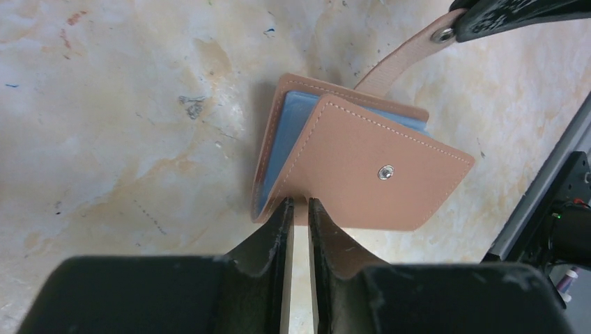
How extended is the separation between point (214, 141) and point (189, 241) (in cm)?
5.1

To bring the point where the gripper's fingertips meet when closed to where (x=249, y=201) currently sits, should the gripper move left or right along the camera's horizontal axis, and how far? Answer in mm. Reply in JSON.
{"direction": "left", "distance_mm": 28}

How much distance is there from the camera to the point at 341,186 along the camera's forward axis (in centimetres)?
15.3

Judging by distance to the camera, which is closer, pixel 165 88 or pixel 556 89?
pixel 165 88

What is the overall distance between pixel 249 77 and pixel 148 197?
0.251 ft

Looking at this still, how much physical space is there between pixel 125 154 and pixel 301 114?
0.082 meters

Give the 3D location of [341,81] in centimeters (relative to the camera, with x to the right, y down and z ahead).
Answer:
(2.5, -5.2, 18.4)

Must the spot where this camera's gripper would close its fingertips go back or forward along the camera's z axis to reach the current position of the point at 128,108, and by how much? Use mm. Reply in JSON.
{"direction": "back", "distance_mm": 19}

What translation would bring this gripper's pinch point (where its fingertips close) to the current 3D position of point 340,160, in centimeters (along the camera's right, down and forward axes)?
(1.9, -2.2, -0.5)

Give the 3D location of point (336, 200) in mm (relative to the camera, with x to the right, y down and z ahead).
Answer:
(19, 17, 156)

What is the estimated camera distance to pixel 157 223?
141mm

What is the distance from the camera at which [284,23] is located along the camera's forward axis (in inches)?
6.34

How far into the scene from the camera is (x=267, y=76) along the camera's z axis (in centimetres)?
16.0

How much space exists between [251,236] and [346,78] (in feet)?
0.411

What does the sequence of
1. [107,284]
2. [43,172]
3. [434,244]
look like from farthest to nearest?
1. [434,244]
2. [43,172]
3. [107,284]

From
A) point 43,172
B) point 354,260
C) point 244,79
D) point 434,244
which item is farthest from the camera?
point 434,244

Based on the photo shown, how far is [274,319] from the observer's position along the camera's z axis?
0.070 metres

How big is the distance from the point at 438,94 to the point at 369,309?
0.228m

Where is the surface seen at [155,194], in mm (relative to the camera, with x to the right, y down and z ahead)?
(-67, 13, 139)

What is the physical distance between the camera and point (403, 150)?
0.151m

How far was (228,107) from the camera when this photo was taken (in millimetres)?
152

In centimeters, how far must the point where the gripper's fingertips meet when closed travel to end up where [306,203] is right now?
0.4

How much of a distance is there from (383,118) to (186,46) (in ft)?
0.319

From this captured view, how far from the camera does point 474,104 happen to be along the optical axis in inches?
9.93

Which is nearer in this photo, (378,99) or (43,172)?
(43,172)

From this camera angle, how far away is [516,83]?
11.03 inches

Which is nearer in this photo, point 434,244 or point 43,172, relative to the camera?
point 43,172
